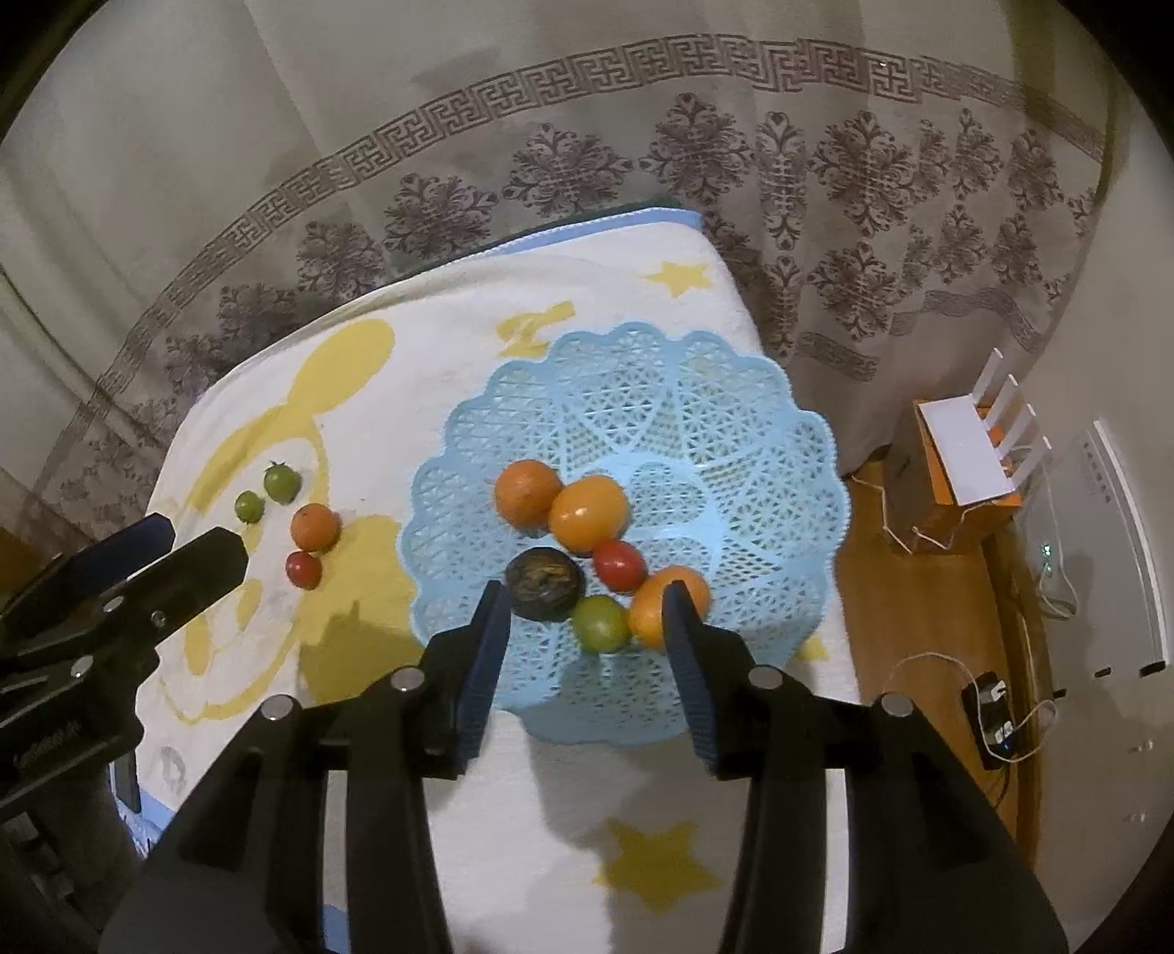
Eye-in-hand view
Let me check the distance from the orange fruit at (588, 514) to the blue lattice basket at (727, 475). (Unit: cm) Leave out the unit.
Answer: 8.1
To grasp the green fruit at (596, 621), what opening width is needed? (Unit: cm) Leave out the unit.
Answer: 2.6
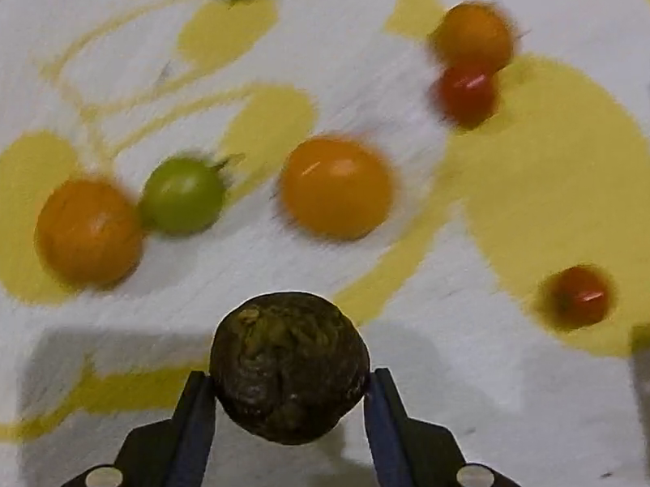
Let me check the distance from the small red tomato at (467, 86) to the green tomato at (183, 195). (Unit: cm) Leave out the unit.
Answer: 12.6
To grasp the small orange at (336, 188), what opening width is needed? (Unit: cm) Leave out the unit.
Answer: 4.0
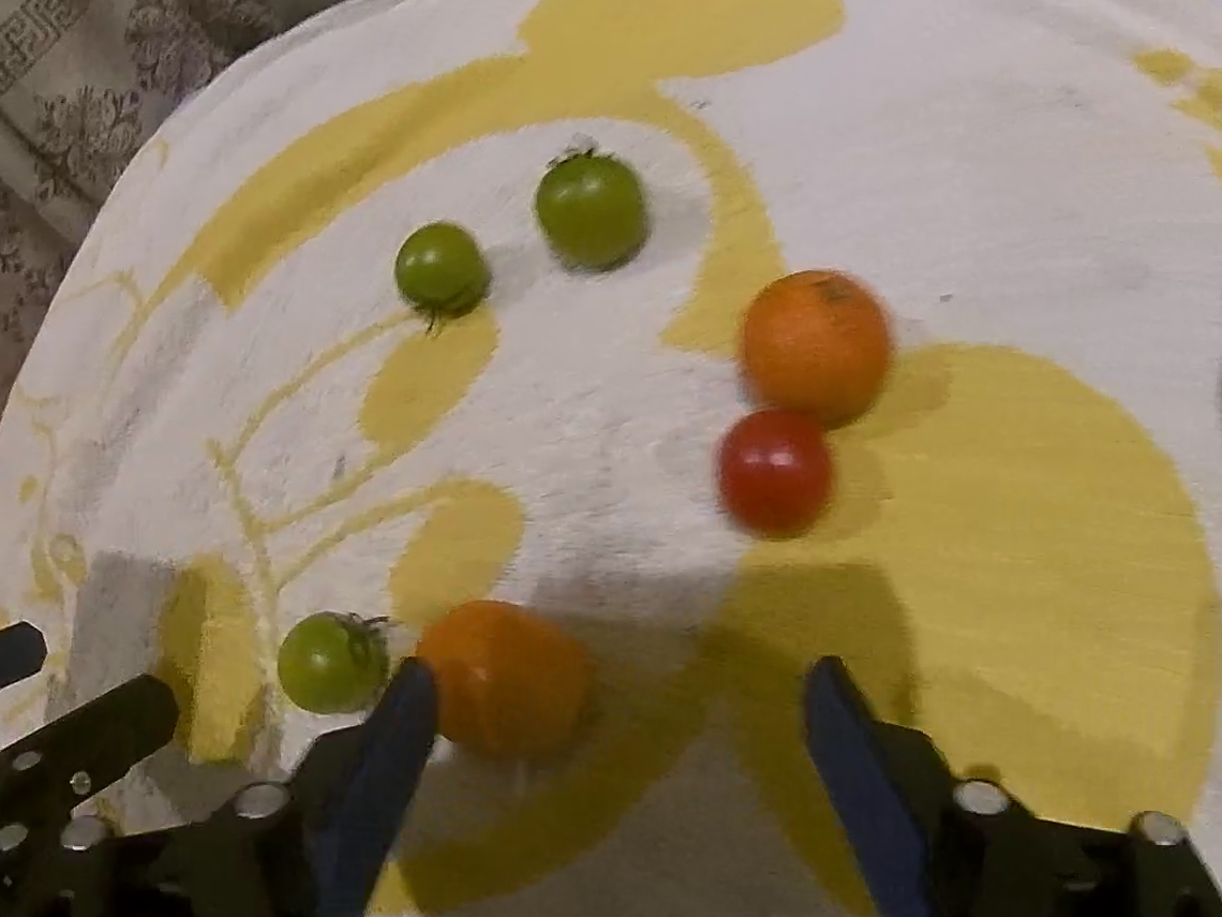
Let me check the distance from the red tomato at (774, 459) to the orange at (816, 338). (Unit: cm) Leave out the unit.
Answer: 2.9
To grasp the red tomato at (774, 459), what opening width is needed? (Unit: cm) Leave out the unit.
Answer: 2.6
